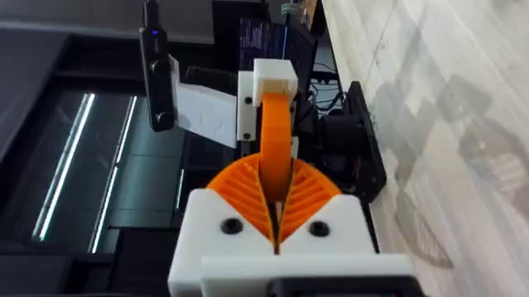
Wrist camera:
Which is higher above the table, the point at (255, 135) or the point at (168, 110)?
The point at (168, 110) is higher.
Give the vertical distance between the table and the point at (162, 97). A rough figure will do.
Its height is 29 centimetres.
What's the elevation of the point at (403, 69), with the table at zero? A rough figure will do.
It's 0 centimetres up.
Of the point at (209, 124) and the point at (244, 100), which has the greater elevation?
It's the point at (209, 124).
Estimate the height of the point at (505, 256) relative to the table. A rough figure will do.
It's 0 centimetres up.
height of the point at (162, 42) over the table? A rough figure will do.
It's 28 centimetres up.
